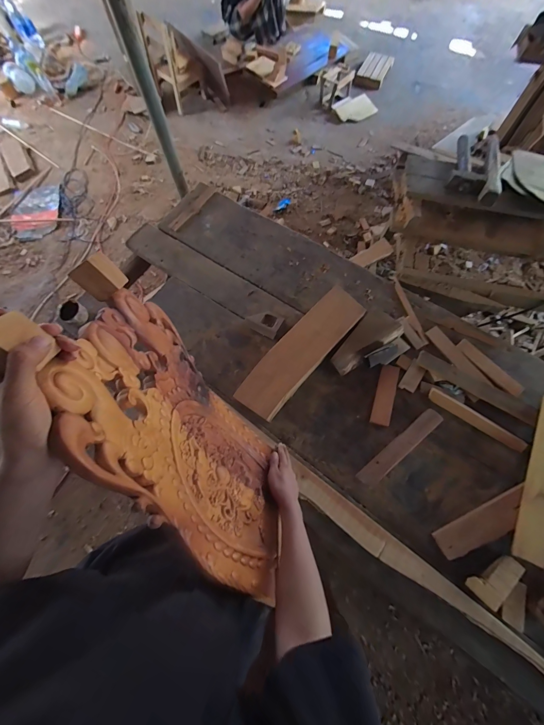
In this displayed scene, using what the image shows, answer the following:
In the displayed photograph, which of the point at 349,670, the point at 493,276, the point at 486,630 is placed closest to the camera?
the point at 349,670

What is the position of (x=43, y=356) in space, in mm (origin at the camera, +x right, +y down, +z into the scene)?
(-214, -6, 282)

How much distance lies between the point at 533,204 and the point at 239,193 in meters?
1.768

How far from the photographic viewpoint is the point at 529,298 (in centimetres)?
106.1

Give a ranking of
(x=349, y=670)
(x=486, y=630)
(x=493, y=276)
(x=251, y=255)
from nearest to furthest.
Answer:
1. (x=349, y=670)
2. (x=486, y=630)
3. (x=251, y=255)
4. (x=493, y=276)

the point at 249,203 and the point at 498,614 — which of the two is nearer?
the point at 498,614

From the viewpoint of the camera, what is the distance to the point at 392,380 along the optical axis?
35.41 inches

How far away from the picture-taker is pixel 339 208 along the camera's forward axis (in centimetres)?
213.8

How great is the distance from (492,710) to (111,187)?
3.536 meters

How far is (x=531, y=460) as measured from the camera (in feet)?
2.704

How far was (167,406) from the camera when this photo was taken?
47.7cm

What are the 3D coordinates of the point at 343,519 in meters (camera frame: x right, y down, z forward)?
(0.186, 0.407, 0.780)

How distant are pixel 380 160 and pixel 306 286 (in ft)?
6.112

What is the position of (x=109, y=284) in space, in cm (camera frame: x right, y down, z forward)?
(-23.8, -11.4, 43.8)

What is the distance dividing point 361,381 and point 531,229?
0.837 m

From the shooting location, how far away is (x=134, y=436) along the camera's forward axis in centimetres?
38.5

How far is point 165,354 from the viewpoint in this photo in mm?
514

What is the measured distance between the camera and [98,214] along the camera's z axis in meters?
2.218

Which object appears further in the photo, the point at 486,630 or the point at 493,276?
the point at 493,276

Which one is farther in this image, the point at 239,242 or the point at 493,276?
the point at 493,276

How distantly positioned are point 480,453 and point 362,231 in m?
1.646

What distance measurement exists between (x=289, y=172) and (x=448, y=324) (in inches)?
73.34

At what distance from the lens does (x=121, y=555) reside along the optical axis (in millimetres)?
483
